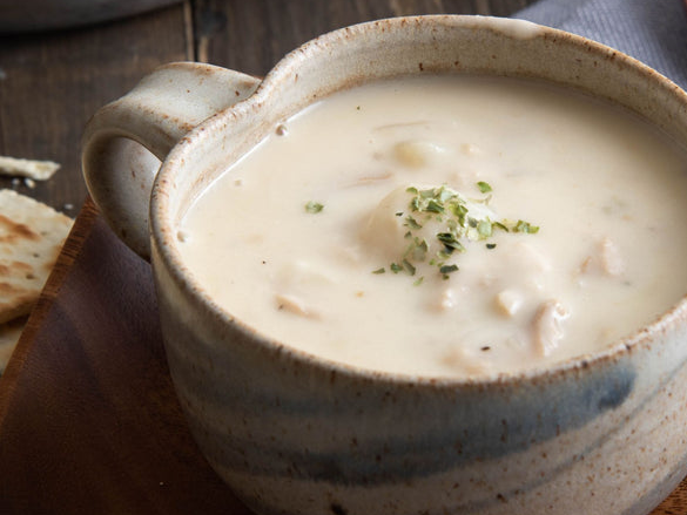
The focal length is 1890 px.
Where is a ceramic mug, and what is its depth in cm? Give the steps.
Pixel: (417, 428)
Edge pixels: (88, 128), (675, 485)
Size in pixels = √((675 - 88)² + (485 - 128)²) = 687 px
True size ≈ 12.9 cm
Distance = focal length · true size / size in pixels = 1890 · 12.9 / 687 = 35.5 cm
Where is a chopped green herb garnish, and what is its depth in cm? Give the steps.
Pixel: (449, 228)
Edge pixels: (383, 270), (538, 226)
Size in pixels = √((538 - 383)² + (270 - 226)²) = 161 px
True size ≈ 3.3 cm
Distance = focal length · true size / size in pixels = 1890 · 3.3 / 161 = 38.7 cm
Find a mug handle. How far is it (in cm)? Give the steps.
Pixel: (150, 137)
Edge pixels: (99, 208), (207, 65)
Size in pixels = √((207 - 99)² + (208 - 65)²) = 179 px
True size ≈ 3.8 cm
Distance = focal length · true size / size in pixels = 1890 · 3.8 / 179 = 40.1 cm
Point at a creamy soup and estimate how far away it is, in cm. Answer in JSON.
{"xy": [456, 225], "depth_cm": 38.3}
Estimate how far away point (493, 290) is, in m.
0.374
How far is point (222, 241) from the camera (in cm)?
39.3
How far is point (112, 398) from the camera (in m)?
0.418
